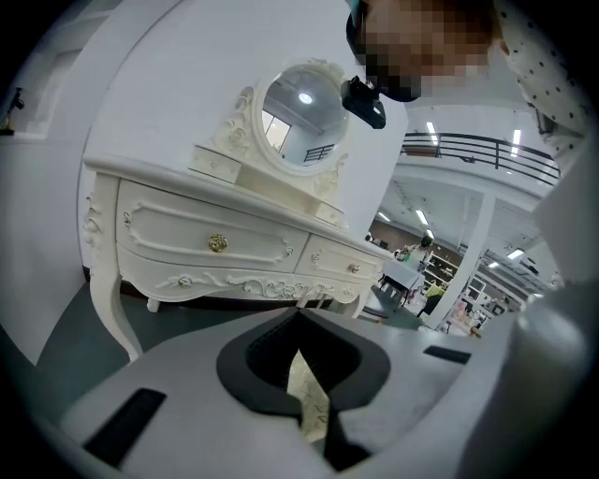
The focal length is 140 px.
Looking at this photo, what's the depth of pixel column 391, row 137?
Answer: 86.9 cm
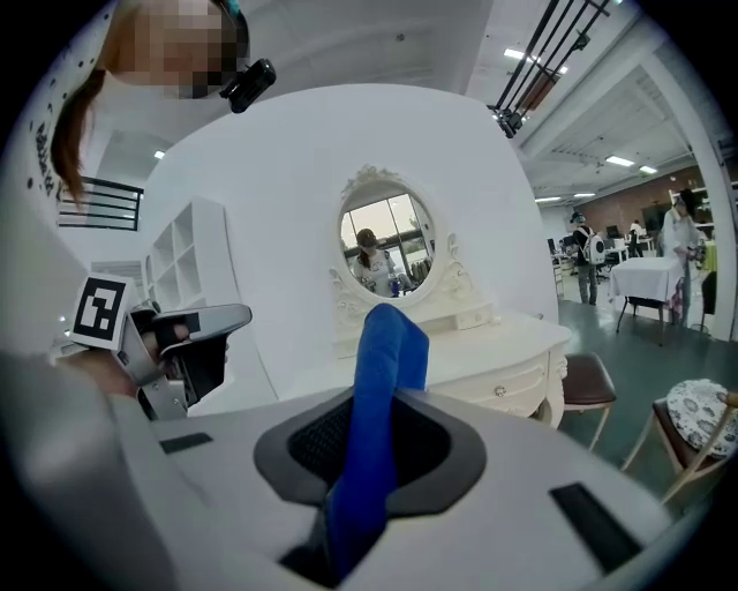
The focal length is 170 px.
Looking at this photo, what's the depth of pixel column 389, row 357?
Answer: 10.3 cm
